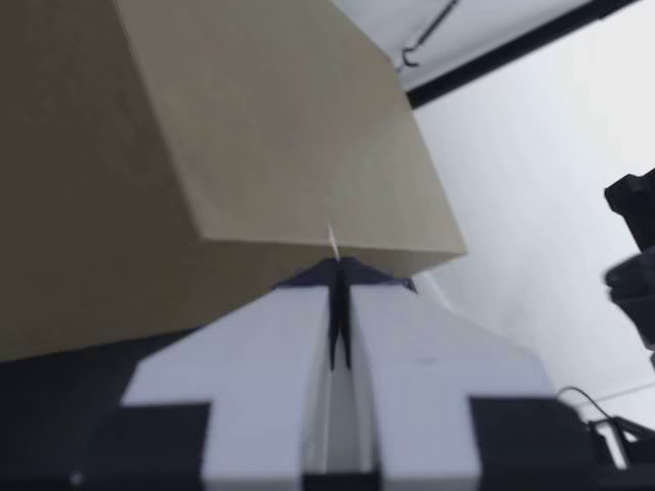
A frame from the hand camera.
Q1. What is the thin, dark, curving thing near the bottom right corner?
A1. A black cable or wire

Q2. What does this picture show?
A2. A white and black gripper is close to a large tan box-like object, with a white surface and some black items off to the right.

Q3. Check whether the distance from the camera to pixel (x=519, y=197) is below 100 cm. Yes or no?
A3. yes

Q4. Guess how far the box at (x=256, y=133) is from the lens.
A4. The depth is 23.9 cm.

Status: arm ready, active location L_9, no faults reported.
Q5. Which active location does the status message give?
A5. The active location is L_9.

